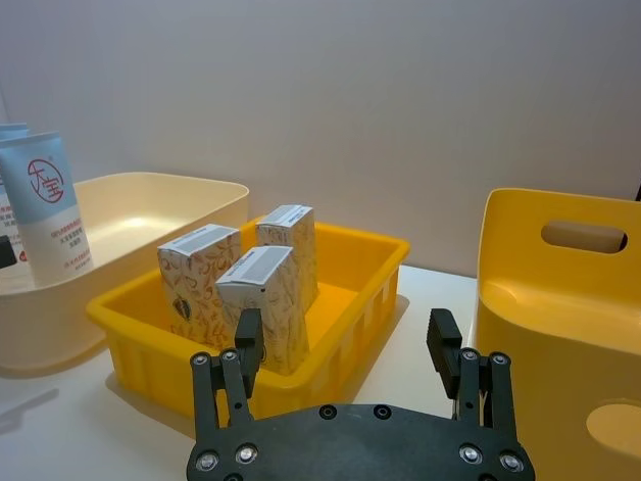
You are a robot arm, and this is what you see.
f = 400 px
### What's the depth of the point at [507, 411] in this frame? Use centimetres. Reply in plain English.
Maybe 12.9 centimetres.

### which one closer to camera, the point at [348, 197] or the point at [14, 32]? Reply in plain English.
Pretty sure it's the point at [348, 197].

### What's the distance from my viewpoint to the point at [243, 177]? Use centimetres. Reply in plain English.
About 57.8 centimetres from the camera.

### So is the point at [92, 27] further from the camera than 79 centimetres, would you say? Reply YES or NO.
NO.

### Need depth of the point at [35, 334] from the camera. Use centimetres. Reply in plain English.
Somewhere near 30.5 centimetres.

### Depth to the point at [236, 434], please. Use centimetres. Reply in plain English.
Maybe 11.2 centimetres.

